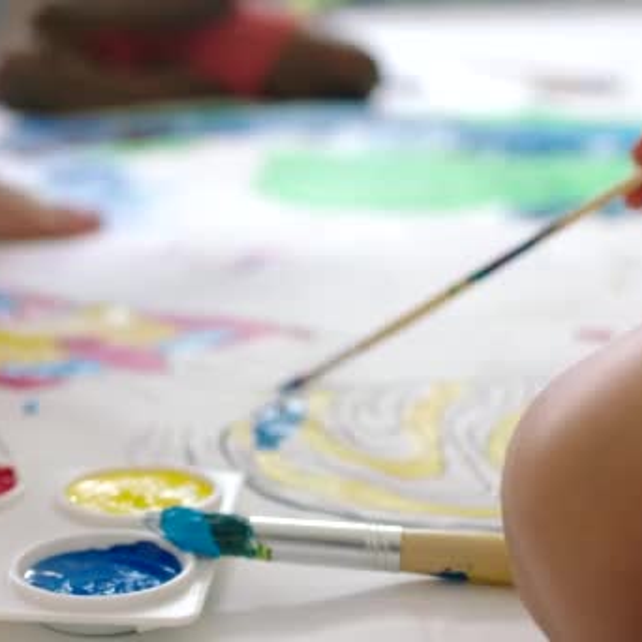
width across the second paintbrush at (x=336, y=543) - 1.0 cm
